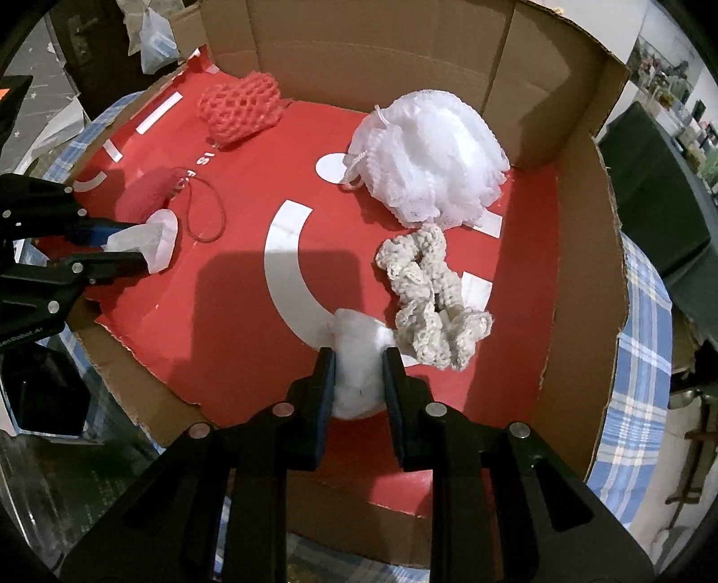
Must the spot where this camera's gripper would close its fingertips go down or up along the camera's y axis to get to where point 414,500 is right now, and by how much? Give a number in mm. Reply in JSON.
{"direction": "down", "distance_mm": 67}

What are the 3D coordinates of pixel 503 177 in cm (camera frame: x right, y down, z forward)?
(8.3, -6.1, 13.3)

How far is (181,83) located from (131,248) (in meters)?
0.198

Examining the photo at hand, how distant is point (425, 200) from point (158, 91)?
0.870ft

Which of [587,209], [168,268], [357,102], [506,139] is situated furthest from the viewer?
[357,102]

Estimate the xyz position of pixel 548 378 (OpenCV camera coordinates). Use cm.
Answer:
(8.5, 4.1, 9.6)

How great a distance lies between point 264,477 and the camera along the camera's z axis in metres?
0.051

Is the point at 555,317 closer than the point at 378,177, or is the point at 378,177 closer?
the point at 555,317

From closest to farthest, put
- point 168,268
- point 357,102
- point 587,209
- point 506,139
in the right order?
point 587,209 → point 168,268 → point 506,139 → point 357,102

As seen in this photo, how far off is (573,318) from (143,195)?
26.4cm

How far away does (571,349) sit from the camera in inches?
3.46

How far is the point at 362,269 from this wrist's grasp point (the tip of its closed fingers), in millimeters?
51

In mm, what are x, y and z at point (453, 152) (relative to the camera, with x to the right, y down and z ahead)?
(46, -64, 116)

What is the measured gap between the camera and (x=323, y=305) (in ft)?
0.471

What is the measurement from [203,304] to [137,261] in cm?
5.1

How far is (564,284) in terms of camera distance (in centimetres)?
11.2

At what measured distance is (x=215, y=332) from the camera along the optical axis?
13.5 cm

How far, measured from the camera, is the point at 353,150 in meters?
0.165

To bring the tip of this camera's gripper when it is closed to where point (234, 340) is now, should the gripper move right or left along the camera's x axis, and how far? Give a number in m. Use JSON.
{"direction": "left", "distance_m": 0.066}

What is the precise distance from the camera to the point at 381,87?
0.598 ft

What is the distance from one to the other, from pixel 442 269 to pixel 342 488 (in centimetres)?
11.7

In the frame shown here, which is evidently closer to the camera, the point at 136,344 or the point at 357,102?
the point at 136,344

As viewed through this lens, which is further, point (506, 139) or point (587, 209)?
point (506, 139)

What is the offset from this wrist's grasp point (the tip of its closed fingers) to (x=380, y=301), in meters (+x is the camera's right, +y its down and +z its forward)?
(0.011, -0.029, 0.016)

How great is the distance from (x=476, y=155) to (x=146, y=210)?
0.209 metres

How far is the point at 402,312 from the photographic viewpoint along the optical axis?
0.123 metres

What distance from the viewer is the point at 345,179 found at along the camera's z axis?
17.5 cm
